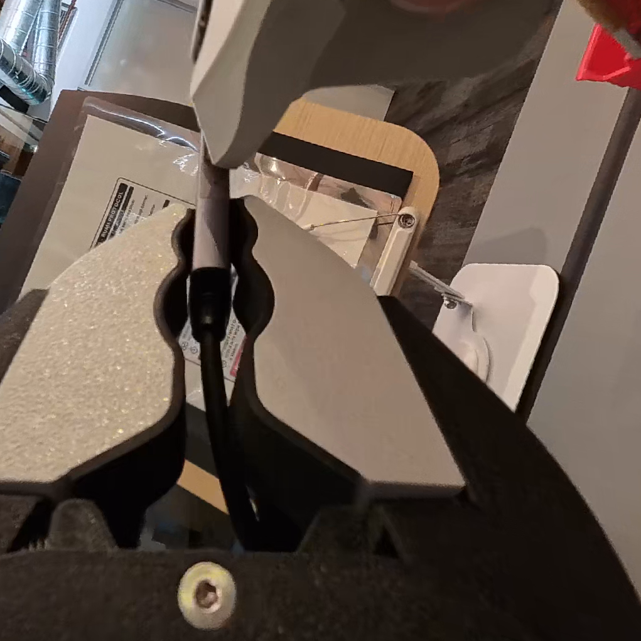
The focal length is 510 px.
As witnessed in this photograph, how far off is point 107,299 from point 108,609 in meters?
0.051

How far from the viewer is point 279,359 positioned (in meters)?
0.083

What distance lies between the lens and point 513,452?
7.8 cm

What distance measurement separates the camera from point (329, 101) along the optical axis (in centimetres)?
404.7

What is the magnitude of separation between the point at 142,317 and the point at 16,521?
37 millimetres

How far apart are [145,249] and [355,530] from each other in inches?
2.58

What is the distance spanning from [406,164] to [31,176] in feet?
1.389

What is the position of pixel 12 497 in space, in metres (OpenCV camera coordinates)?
(-0.038, 0.021, 0.059)

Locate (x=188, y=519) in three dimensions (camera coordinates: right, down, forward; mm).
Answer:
(-1152, 1621, 4392)

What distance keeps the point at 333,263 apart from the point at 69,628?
0.245 ft

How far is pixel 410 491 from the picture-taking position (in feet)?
0.232

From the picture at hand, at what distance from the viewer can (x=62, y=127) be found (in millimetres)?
515

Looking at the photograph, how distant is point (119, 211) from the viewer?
429 millimetres

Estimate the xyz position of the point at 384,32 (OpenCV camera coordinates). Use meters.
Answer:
(0.011, -0.051, 0.087)

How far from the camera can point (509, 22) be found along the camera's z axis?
0.092 metres

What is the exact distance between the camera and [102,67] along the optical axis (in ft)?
11.642

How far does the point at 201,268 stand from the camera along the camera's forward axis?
9.9 cm
